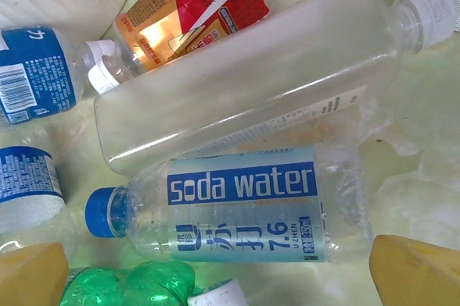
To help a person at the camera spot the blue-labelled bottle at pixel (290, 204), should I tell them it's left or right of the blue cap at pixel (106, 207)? right
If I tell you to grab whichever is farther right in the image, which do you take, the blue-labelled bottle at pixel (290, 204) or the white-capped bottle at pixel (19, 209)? the blue-labelled bottle
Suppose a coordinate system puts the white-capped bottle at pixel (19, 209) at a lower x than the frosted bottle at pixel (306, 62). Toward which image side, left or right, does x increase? right
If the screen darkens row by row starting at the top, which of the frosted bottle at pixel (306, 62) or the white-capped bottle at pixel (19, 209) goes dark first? the frosted bottle
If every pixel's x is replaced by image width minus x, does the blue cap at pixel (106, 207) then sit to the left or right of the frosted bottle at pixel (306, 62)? right
